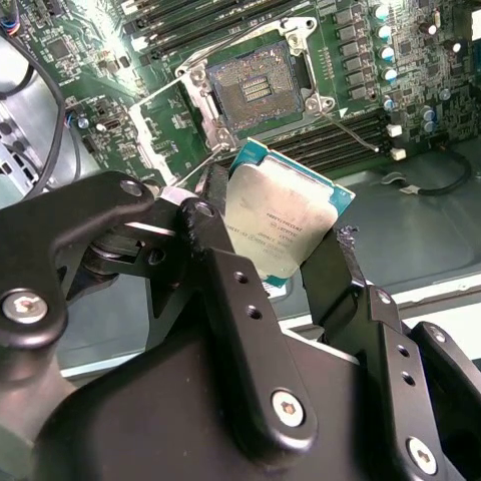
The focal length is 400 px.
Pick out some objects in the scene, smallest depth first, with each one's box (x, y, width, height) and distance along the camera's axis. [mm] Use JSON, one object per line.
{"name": "green motherboard", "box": [19, 0, 462, 184], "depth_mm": 291}
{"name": "black cable", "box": [418, 147, 54, 49], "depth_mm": 296}

